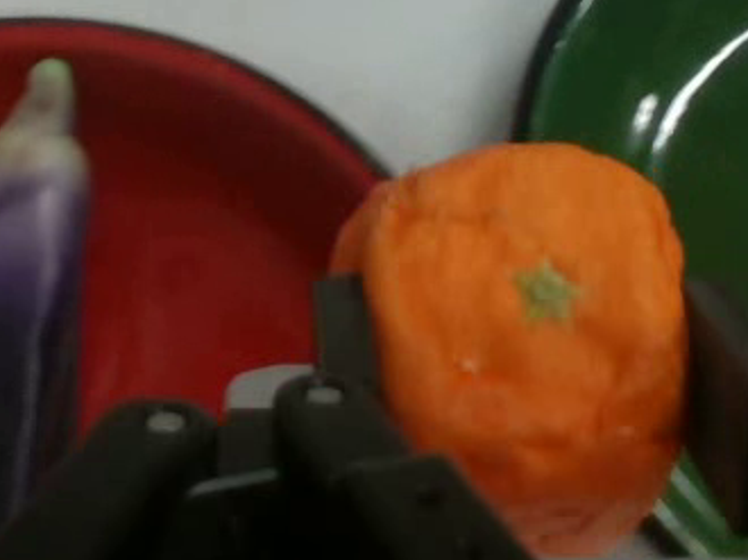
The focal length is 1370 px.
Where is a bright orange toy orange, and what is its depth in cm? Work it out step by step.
Position in the image: (520, 268)
Opposite edges: (465, 154), (622, 536)
Apparent span = sqrt((622 - 465)^2 + (536 - 154)^2) = 413 px
Real span ≈ 5.2 cm
Depth = focal length * real span / apparent span = 1370 * 5.2 / 413 = 17.2 cm
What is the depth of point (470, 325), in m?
0.167
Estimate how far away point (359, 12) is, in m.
0.370
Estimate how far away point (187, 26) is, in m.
0.375
